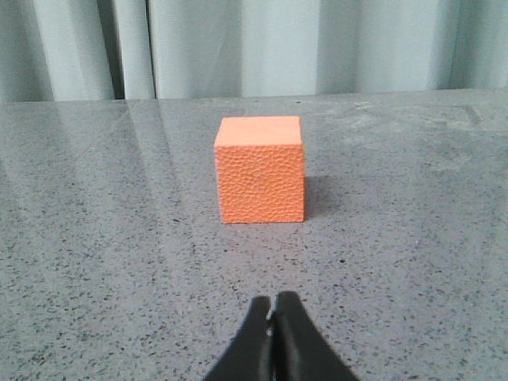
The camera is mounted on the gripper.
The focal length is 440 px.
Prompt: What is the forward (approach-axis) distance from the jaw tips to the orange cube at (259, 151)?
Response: approximately 187 millimetres

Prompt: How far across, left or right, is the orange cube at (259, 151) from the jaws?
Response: 13 millimetres left

